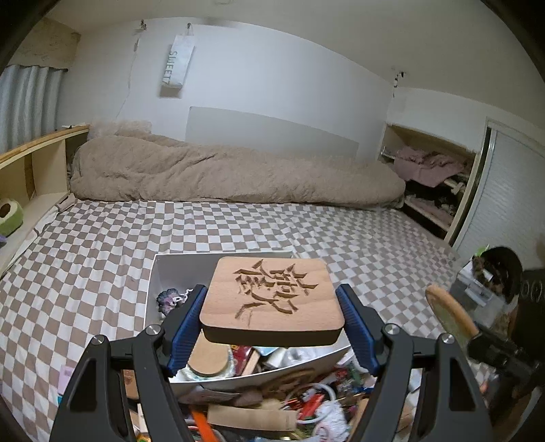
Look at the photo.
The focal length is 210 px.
- What's the camera's distance to the spot at (112, 219)?
A: 118 millimeters B: 589 millimeters C: 345 millimeters D: 202 millimeters
- B
- distance camera the spot at (394, 229)
A: 1926 millimeters B: 524 millimeters C: 3694 millimeters D: 1004 millimeters
- D
- depth from camera for the spot at (371, 257)
A: 477 millimeters B: 728 millimeters
- B
- From the camera, how far is the spot at (304, 398)?
A: 262 millimeters B: 1058 millimeters C: 527 millimeters D: 2125 millimeters
- A
- From the camera, how far is the spot at (108, 178)?
A: 395 millimeters B: 651 millimeters C: 1767 millimeters D: 1073 millimeters
- B
- Quick one: depth of the spot at (111, 189)?
A: 1259 millimeters B: 662 millimeters
- B
- Estimate the distance from the camera to the spot at (353, 243).
A: 4453 millimeters B: 2509 millimeters C: 797 millimeters D: 1414 millimeters
- C
- Give me the direct distance from the spot at (108, 178) to the spot at (111, 189).
A: 50 millimeters B: 82 millimeters C: 133 millimeters
- A
